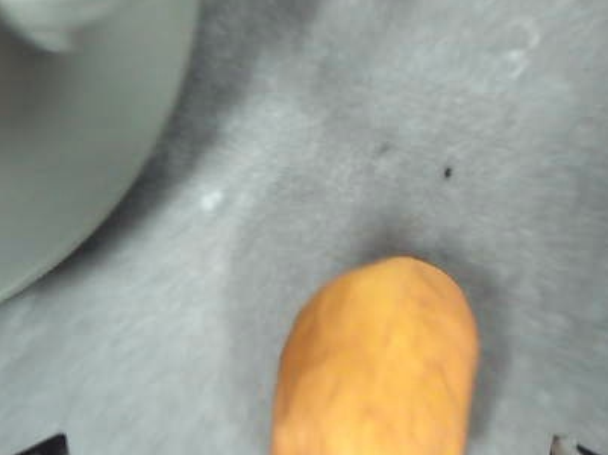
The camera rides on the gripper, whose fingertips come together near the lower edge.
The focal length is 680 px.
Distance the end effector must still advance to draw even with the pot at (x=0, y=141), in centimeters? 5.2
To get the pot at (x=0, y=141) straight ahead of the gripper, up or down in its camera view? up
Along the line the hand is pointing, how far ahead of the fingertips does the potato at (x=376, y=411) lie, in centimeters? 4.3
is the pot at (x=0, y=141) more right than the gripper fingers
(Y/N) N.
